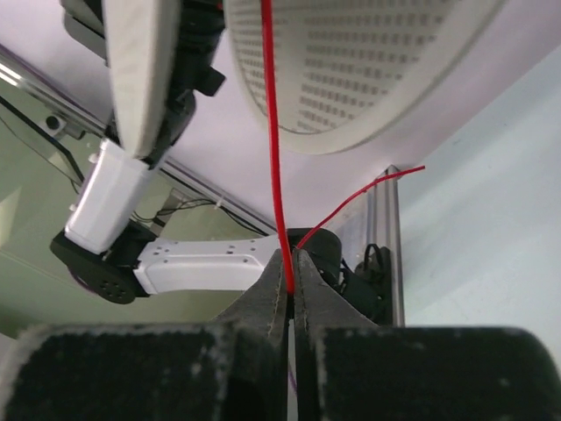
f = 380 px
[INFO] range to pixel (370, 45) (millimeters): 112
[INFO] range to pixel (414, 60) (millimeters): 98
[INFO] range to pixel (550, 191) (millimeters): 359
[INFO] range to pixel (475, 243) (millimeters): 409
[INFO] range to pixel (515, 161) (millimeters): 424
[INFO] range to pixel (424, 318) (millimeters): 412
